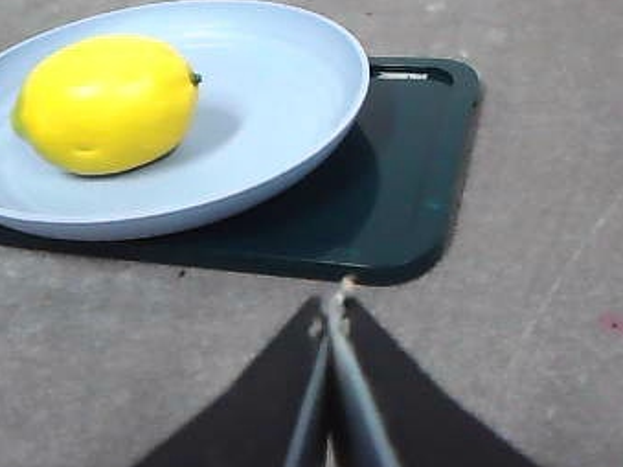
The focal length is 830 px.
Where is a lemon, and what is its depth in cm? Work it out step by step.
Position in the image: (105, 105)
Opposite edges: (15, 104), (193, 104)
Apparent span = 193 - 15 = 178 px
True span ≈ 7.4 cm
Depth = focal length * true span / apparent span = 830 * 7.4 / 178 = 34.5 cm
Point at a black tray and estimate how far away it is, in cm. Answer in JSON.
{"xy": [372, 216], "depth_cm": 33.4}
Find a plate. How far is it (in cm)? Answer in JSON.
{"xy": [285, 72], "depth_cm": 41.7}
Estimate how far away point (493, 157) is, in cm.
37.0
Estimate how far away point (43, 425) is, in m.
0.268
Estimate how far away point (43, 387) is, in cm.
28.1
